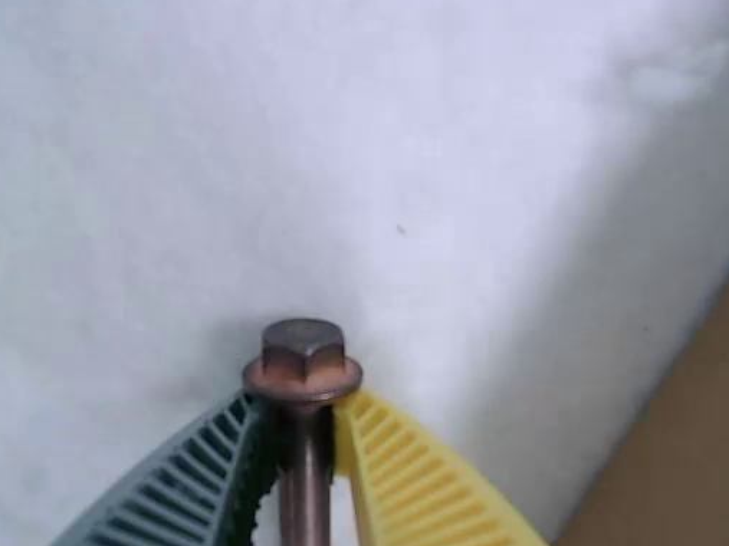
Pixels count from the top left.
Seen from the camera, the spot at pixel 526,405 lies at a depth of 14.7 cm.
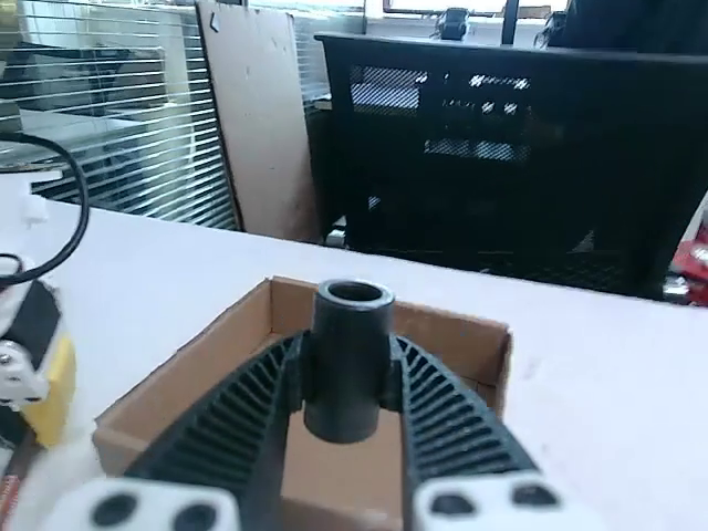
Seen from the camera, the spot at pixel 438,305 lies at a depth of 39.0 cm.
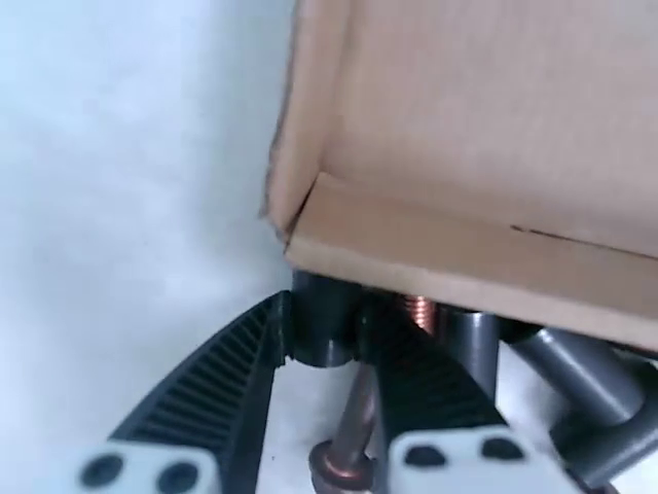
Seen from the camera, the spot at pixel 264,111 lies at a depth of 12.6 cm.
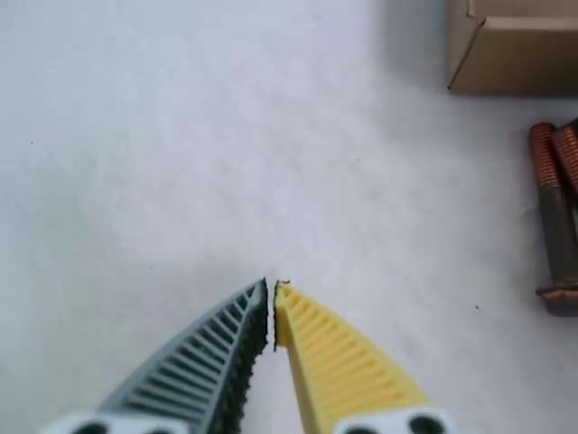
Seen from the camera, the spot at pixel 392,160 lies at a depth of 18.9 cm.
